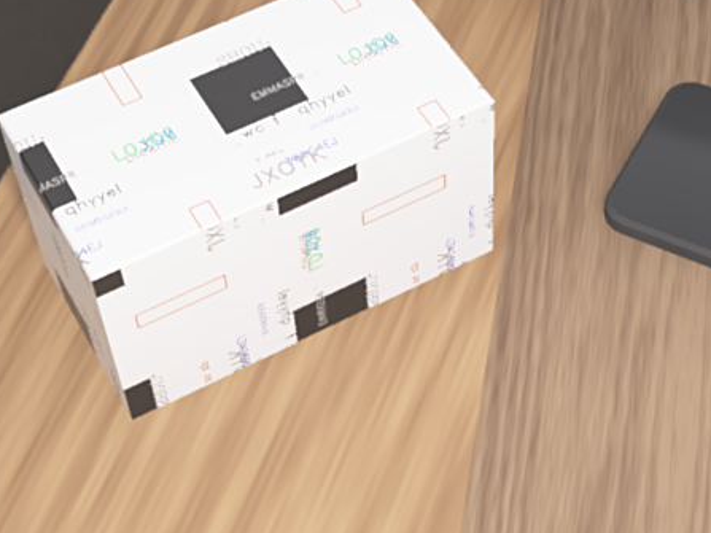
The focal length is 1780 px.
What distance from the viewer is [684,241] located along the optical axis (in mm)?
563

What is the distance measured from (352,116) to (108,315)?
90 mm

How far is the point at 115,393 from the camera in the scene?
1.804ft

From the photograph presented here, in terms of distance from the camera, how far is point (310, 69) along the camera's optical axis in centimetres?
52.8

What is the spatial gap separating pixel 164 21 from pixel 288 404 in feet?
0.57

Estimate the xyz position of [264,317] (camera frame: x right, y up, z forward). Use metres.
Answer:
(-0.027, -0.015, 0.538)

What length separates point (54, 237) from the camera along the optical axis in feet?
1.71

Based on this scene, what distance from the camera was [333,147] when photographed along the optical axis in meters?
0.51

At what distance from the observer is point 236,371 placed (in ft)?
1.81

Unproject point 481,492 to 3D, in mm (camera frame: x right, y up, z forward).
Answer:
(37, -66, 521)

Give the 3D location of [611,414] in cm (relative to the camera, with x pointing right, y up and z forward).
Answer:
(7.7, -4.5, 53.5)

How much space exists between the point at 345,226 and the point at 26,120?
0.10m

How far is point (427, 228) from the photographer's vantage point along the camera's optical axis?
54.7 centimetres

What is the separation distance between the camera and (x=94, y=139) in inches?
20.30

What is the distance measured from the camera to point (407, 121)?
0.51 meters
